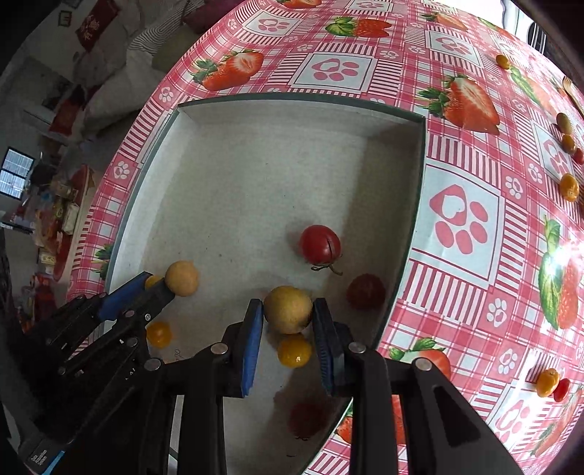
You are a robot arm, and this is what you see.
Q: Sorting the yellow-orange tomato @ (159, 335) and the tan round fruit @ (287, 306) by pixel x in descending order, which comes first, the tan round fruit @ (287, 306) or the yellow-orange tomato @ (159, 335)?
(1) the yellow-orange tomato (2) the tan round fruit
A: (2) the tan round fruit
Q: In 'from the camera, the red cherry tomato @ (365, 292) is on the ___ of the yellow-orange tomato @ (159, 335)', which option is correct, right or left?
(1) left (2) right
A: (2) right
